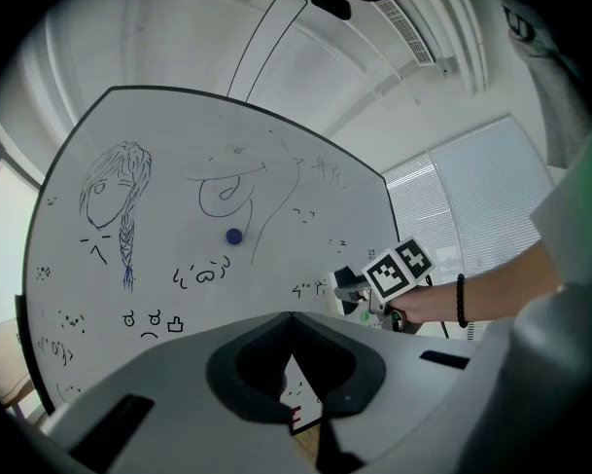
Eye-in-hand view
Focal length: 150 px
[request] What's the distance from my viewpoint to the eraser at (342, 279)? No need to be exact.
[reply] 329 mm, roughly.
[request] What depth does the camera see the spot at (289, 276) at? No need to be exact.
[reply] 294 mm from the camera.
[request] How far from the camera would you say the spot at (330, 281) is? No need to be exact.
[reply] 347 mm from the camera.
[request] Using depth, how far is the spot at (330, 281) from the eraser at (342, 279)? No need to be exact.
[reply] My estimate is 33 mm.
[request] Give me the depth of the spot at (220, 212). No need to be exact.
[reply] Looks like 251 mm.
